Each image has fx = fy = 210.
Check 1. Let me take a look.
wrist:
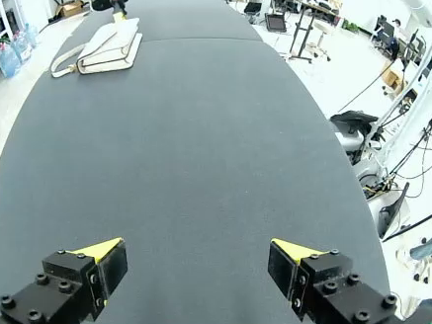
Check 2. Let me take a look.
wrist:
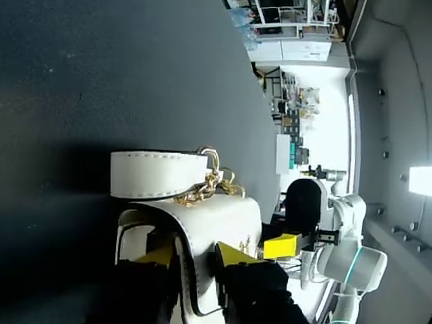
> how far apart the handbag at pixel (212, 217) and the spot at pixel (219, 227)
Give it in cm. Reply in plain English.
A string stretched from the handbag at pixel (212, 217) to the spot at pixel (219, 227) would measure 1.0 centimeters.
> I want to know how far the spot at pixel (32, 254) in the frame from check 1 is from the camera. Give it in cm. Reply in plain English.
The spot at pixel (32, 254) in the frame from check 1 sits 18.8 centimeters from the camera.
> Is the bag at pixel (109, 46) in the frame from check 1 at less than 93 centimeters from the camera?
yes
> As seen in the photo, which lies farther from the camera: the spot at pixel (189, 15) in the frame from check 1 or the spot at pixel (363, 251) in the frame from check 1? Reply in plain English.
Seen from the camera, of the spot at pixel (189, 15) in the frame from check 1 and the spot at pixel (363, 251) in the frame from check 1 the further one is the spot at pixel (189, 15) in the frame from check 1.
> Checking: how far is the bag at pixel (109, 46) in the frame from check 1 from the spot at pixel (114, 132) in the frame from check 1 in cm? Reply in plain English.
The estimated distance from the spot at pixel (114, 132) in the frame from check 1 to the bag at pixel (109, 46) in the frame from check 1 is 24.6 centimeters.
